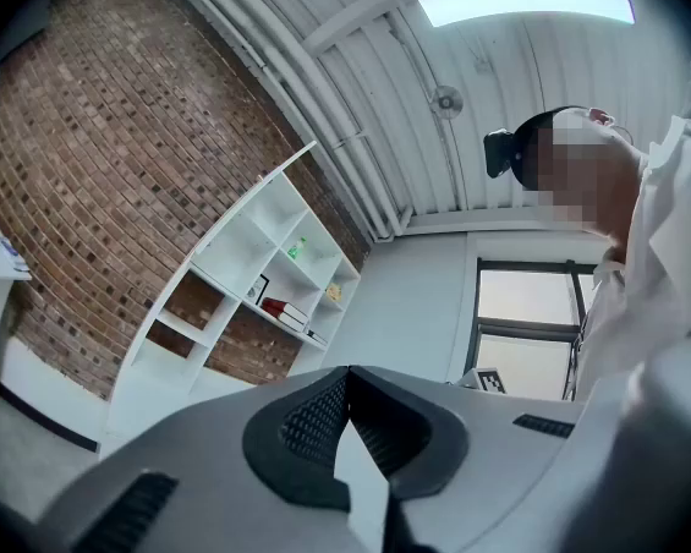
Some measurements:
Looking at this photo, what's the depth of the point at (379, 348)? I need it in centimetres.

137 centimetres.

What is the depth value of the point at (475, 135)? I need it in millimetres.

1070 millimetres.

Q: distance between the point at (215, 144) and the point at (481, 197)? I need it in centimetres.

217 centimetres.

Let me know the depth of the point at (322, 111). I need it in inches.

44 inches.

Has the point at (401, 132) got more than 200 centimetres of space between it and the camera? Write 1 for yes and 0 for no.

0

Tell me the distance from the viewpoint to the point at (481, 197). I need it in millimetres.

1467 millimetres.

